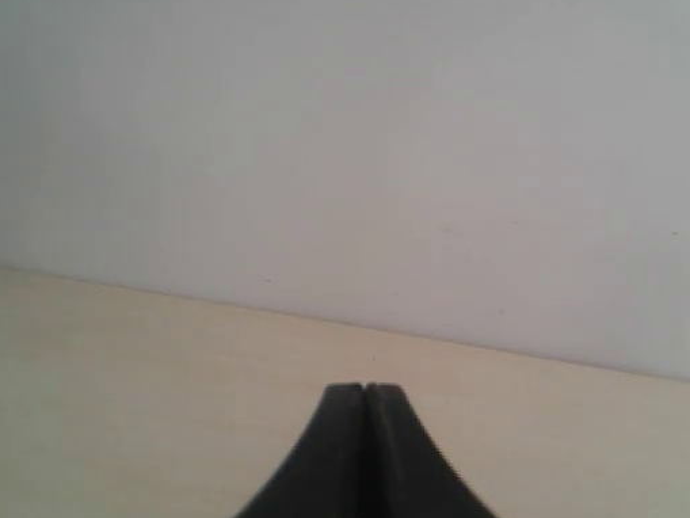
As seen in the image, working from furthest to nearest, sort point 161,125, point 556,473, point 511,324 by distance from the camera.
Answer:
point 511,324 → point 161,125 → point 556,473

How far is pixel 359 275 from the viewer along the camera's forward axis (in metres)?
0.672

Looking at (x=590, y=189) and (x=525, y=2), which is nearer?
(x=525, y=2)

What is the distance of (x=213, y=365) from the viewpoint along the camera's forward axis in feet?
1.906

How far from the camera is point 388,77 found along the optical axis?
1.932 feet

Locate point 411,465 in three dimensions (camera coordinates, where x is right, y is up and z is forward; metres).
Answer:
(0.009, -0.027, 0.087)

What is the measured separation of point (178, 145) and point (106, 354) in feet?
0.643

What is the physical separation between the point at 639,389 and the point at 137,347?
0.502m

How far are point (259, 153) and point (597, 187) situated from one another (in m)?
0.321

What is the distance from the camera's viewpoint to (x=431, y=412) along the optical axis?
1.892ft

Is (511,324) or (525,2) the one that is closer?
(525,2)

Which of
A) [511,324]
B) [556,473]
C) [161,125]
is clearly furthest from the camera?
[511,324]

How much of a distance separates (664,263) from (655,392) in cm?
14.0

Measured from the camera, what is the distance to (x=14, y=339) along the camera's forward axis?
56.0 cm

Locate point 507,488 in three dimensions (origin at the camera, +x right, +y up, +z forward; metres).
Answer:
(0.122, -0.172, 0.499)

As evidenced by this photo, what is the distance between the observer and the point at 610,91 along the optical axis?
1.947 ft

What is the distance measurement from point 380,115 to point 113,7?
242 millimetres

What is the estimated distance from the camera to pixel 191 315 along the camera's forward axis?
657mm

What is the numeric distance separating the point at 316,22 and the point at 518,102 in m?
0.192

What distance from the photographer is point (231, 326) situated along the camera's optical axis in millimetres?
652

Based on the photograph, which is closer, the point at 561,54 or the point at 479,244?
the point at 561,54

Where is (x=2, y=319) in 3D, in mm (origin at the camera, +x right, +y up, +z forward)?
(-293, -52, 585)

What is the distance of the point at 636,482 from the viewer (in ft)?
1.771
